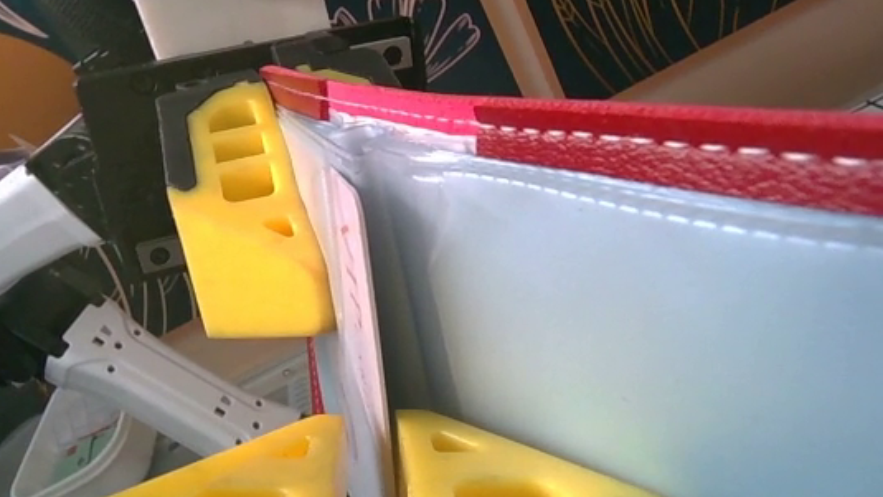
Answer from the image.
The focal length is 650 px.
To tow the greyish inner pocket at <619, 331> farther from the pale whitish-pink card at <355, 281>, which way should the robot drag it, right or left?
=> Right
If a function returns true when its first argument is farther from the camera, does `check(the pale whitish-pink card at <355, 281>, the greyish inner pocket at <619, 331>)` return true?
=> Yes
Rotate the picture 90 degrees clockwise. Does the pale whitish-pink card at <355, 281> end up below or above the greyish inner pocket at <619, 331>?
=> Above
